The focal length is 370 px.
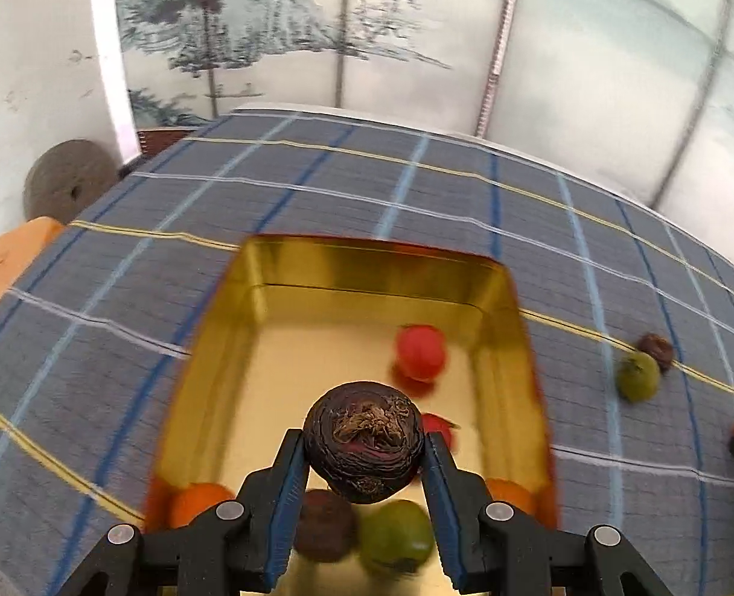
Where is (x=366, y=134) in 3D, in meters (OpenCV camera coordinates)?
(0.000, -0.232, 0.490)

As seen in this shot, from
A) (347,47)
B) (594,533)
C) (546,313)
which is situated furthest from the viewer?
(347,47)

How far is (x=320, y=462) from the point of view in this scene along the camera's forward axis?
3.99 inches

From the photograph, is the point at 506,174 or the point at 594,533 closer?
the point at 594,533

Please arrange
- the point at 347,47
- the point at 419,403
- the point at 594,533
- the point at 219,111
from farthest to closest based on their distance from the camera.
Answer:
the point at 219,111, the point at 347,47, the point at 419,403, the point at 594,533

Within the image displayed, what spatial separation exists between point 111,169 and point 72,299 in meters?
1.426

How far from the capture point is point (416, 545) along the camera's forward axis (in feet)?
0.427

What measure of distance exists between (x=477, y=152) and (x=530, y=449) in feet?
1.444

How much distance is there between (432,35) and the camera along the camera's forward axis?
746mm

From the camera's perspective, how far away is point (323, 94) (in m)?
1.058

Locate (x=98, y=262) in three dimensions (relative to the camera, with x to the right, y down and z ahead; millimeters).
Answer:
(-250, -41, 280)

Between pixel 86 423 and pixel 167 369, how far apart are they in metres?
0.069

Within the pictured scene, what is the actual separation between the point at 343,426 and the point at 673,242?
1.916 feet

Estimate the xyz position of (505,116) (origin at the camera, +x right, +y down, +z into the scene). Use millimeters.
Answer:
(326, -443, 767)

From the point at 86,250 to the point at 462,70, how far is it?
2.798 ft

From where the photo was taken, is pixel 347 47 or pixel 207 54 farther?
pixel 207 54

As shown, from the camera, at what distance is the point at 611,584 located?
42 millimetres

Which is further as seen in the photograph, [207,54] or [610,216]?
[207,54]

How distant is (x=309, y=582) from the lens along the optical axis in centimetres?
13.8

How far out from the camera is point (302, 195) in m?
0.363

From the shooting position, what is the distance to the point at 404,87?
2.921 feet

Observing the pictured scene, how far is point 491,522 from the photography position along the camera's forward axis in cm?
6.7

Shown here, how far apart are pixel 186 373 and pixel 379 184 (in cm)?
29.5
